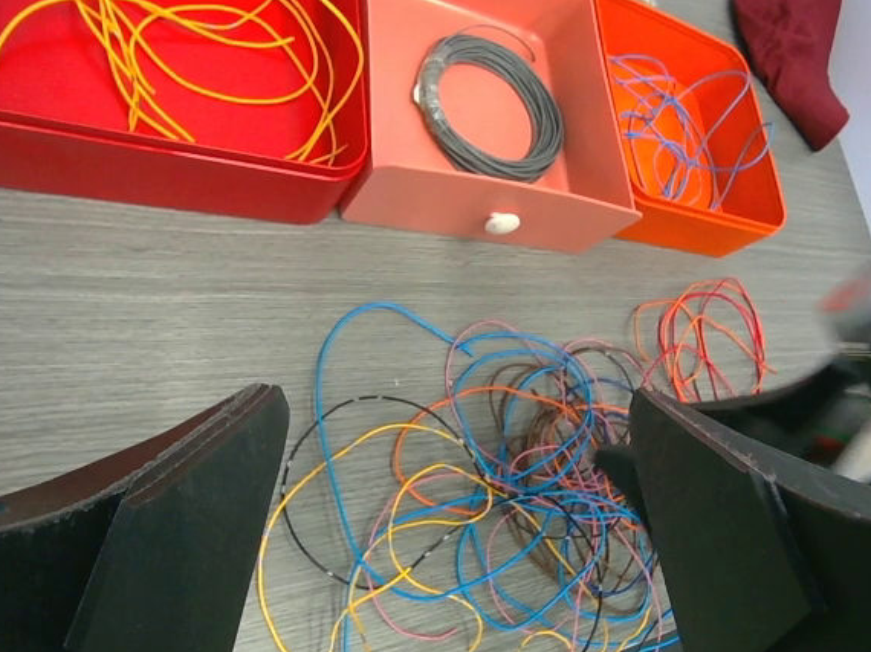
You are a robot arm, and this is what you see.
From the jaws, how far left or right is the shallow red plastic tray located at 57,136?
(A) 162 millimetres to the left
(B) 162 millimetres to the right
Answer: (A)
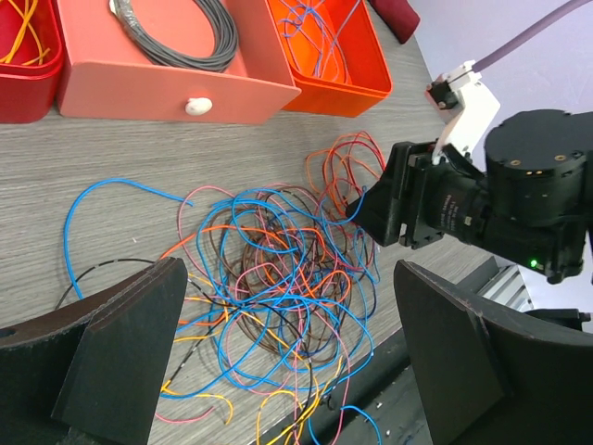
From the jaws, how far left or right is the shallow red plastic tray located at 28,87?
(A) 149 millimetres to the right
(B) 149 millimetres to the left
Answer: (B)
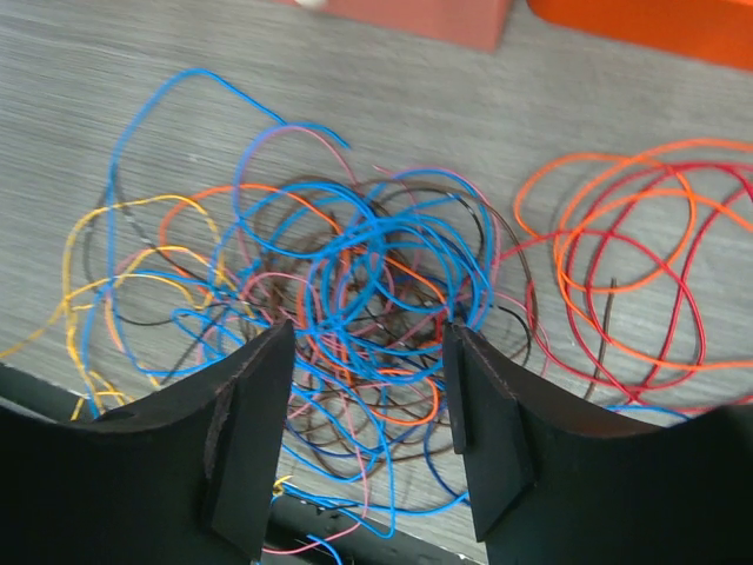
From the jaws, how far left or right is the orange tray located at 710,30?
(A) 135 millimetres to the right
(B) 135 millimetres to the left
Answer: (A)
